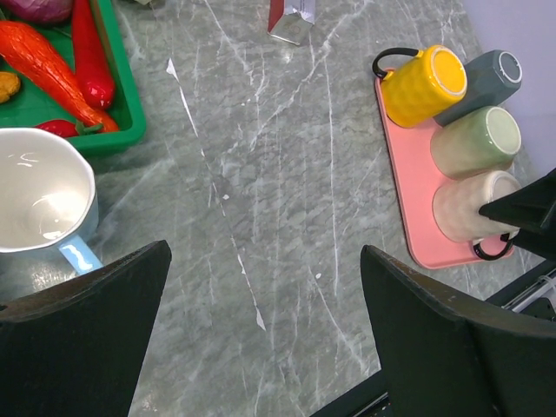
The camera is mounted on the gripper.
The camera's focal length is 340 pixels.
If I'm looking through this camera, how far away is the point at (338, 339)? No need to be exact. Along the camera's viewing axis, the point at (338, 339) is 16 in out.
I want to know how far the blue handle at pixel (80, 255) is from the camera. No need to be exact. Looking through the camera, the blue handle at pixel (80, 255) is about 9 in away.
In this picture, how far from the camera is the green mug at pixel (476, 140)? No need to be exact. Seen from the camera, the green mug at pixel (476, 140) lies at a depth of 18 in.
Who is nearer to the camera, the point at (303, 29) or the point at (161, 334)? Out of the point at (303, 29) and the point at (161, 334), closest to the camera is the point at (161, 334).
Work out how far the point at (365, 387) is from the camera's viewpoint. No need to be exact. The z-distance from the camera to the point at (365, 387) is 16 in.
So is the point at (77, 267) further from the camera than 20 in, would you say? nope
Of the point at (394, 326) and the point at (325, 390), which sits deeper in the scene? Between the point at (394, 326) and the point at (325, 390), the one lying at greater depth is the point at (325, 390).
